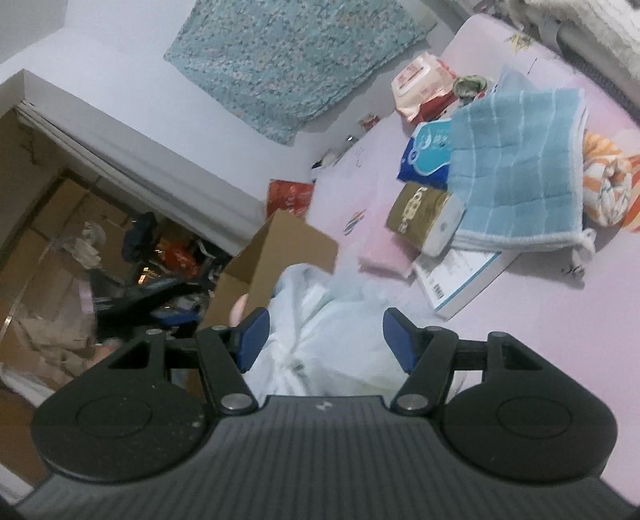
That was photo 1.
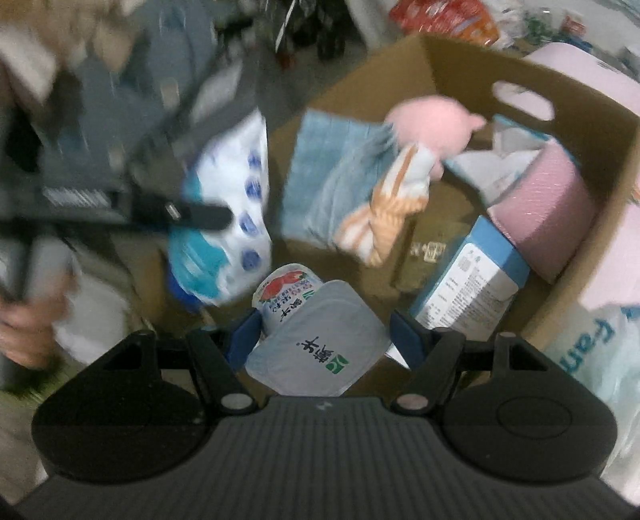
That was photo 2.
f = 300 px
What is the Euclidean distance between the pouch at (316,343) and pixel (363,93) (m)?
0.30

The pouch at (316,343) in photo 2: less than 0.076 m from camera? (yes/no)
no

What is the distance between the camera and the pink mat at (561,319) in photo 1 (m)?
0.16

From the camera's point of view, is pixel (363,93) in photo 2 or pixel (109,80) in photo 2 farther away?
pixel (109,80) in photo 2

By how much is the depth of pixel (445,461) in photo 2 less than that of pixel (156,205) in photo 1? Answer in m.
1.57

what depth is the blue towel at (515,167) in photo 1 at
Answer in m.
0.19

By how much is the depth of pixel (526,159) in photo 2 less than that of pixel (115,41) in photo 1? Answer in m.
1.09

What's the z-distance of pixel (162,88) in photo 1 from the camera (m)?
1.53

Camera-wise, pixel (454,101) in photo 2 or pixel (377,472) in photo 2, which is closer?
pixel (377,472) in photo 2

